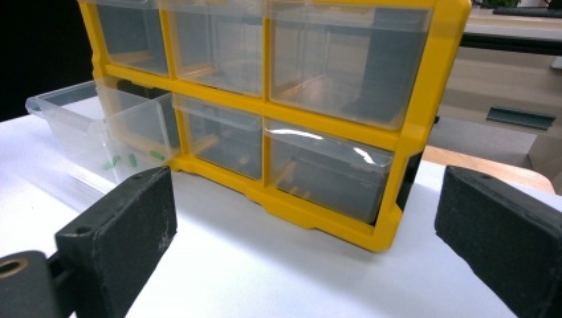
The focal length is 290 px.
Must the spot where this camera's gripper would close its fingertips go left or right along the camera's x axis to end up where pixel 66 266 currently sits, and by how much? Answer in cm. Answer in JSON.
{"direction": "left", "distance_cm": 5.3}

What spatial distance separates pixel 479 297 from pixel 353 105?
182 millimetres

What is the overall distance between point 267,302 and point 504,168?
41.9 cm

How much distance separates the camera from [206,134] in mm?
330

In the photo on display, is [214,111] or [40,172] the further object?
[40,172]

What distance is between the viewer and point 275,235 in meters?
0.284

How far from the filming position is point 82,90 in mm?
343

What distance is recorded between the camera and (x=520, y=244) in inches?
2.64

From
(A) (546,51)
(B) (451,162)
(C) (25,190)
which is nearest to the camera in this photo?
(C) (25,190)

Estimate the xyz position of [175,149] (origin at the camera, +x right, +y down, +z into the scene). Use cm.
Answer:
(-12.8, -1.2, 35.0)

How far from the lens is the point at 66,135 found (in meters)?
0.315

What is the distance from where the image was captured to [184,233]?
28.3cm

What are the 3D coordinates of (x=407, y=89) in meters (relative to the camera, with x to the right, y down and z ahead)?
(0.087, -0.048, 0.197)

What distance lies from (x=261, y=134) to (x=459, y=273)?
0.703ft

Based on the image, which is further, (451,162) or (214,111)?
(451,162)

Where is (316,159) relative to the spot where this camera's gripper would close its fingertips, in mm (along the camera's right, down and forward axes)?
(24, -6, 155)

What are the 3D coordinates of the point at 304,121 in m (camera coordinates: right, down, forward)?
(0.020, -0.031, 0.242)

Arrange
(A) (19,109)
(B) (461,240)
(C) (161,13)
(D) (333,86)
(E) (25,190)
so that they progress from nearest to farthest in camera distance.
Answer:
(B) (461,240) < (D) (333,86) < (C) (161,13) < (E) (25,190) < (A) (19,109)

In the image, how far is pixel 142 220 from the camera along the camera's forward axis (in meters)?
0.075

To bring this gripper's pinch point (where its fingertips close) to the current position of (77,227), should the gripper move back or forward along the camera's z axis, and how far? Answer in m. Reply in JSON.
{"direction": "back", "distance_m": 0.052}

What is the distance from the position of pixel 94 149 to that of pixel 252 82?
17.5cm

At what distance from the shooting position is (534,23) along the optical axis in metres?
0.918

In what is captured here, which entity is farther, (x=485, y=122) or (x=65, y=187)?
(x=485, y=122)

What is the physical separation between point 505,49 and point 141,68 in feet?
3.410

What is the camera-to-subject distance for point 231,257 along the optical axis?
10.18 inches

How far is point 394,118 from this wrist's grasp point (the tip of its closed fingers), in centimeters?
12.6

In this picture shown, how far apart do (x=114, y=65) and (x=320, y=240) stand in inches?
12.91
